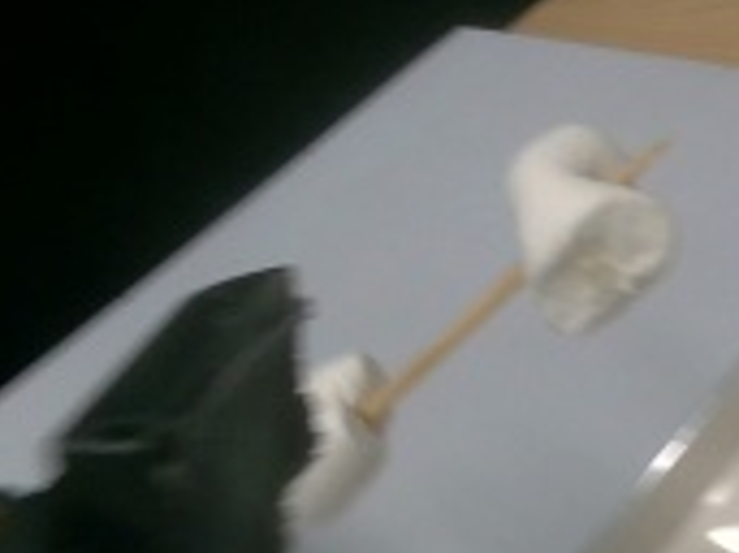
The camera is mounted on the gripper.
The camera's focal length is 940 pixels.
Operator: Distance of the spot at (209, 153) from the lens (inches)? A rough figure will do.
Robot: 40
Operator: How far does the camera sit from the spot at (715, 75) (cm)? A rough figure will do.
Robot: 41
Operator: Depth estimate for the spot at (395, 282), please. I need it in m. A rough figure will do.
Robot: 0.40
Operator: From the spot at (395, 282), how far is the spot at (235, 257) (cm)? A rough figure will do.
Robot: 12
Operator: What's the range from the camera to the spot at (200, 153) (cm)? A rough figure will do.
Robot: 102
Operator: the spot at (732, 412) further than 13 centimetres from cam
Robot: Yes.
